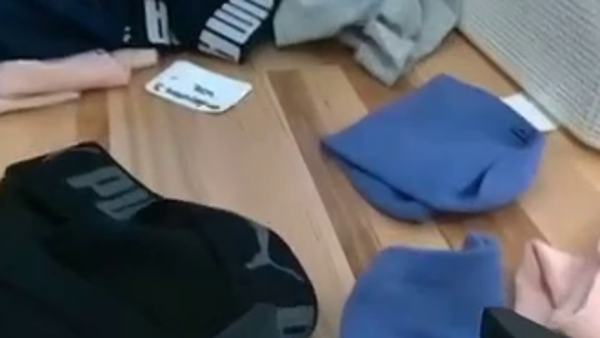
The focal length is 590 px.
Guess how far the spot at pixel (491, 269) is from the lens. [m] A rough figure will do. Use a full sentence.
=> Relative to the camera, the spot at pixel (491, 269) sits at a depth of 0.20 meters.
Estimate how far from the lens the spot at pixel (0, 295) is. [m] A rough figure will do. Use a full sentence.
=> Along the camera's viewing axis, the spot at pixel (0, 295) is 0.17 meters out.
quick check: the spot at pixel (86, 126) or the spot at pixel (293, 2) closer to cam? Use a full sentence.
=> Out of the spot at pixel (86, 126) and the spot at pixel (293, 2), closest to the camera is the spot at pixel (86, 126).
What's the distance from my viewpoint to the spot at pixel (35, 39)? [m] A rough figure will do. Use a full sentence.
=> As far as I can tell, the spot at pixel (35, 39) is 0.33 meters from the camera.
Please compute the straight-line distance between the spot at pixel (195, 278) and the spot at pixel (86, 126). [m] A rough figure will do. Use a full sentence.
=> The actual distance between the spot at pixel (195, 278) and the spot at pixel (86, 126) is close to 0.16 meters.
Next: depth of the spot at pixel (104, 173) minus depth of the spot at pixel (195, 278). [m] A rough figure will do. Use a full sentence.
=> The extra depth of the spot at pixel (104, 173) over the spot at pixel (195, 278) is 0.08 meters.
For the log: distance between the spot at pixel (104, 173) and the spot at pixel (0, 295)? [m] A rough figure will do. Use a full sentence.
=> The spot at pixel (104, 173) and the spot at pixel (0, 295) sit about 0.09 meters from each other.
